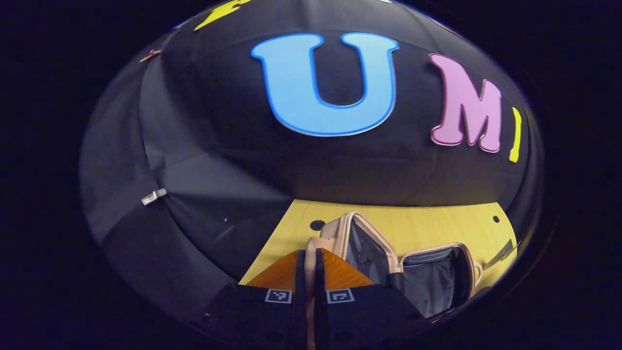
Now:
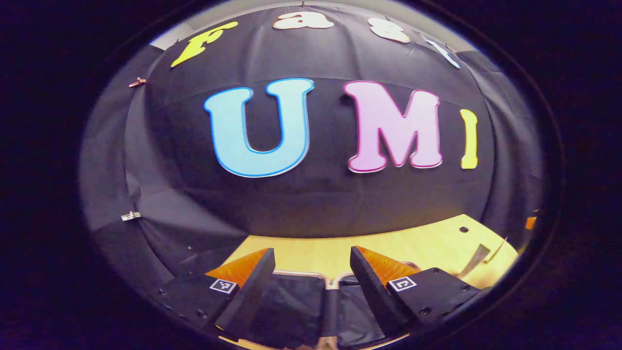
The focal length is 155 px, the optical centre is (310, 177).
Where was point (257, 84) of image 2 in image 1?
[326, 33]
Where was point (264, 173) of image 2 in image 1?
[337, 132]
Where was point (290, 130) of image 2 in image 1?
[374, 86]
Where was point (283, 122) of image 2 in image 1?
[366, 76]
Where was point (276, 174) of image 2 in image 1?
[352, 133]
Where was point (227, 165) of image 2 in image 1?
[287, 120]
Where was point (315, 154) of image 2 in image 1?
[398, 118]
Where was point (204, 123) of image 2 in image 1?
[253, 72]
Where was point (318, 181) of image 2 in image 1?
[396, 147]
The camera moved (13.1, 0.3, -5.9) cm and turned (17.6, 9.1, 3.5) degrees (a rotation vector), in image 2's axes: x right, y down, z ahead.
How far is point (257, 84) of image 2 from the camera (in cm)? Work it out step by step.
In image 1: (326, 33)
Lens distortion: too large to triangulate
Depth by eye ≈ 36.6 cm
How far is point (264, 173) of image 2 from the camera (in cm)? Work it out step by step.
In image 1: (337, 132)
Lens distortion: too large to triangulate
Depth by eye ≈ 42.1 cm
